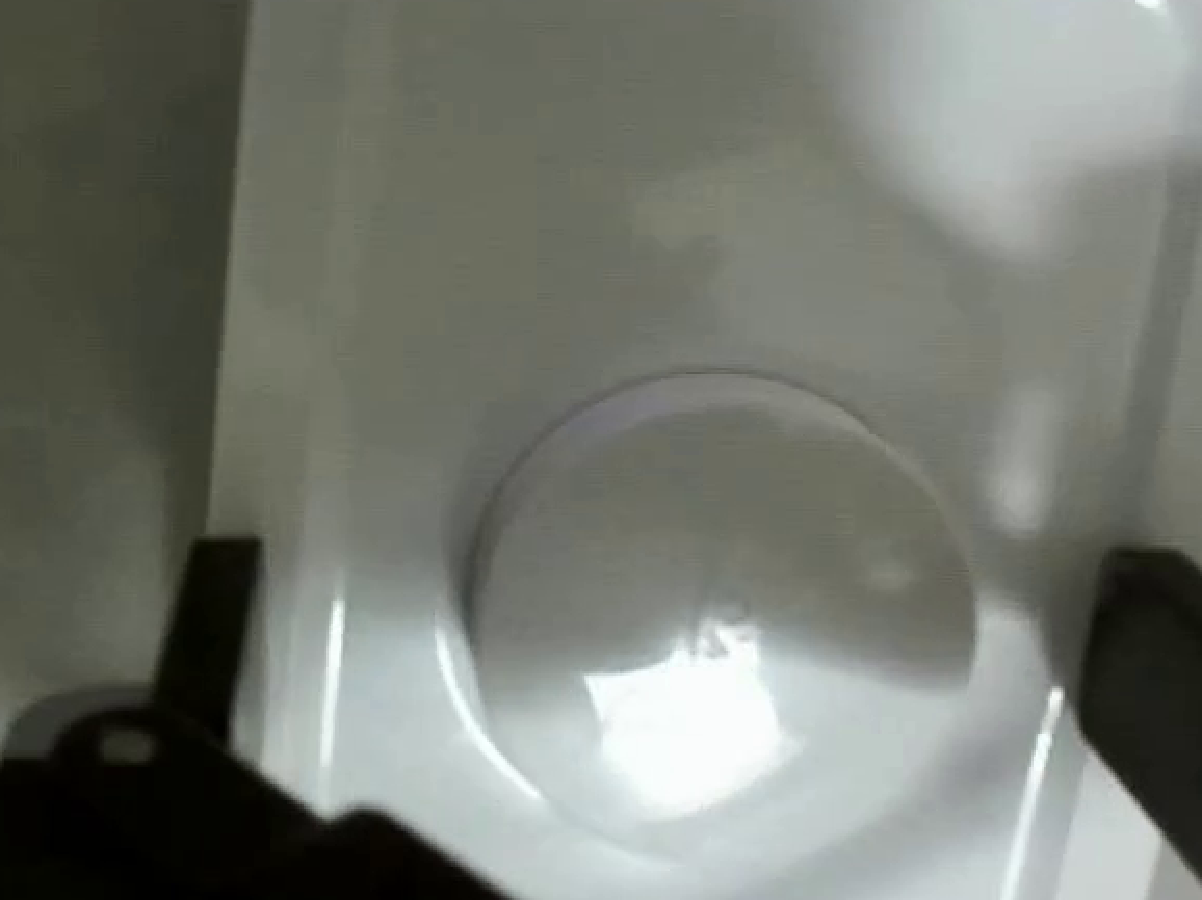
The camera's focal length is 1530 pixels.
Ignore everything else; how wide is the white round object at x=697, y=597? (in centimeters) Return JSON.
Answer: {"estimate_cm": 5.6}
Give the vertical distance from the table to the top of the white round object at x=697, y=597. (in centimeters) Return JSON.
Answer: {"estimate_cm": 2.8}
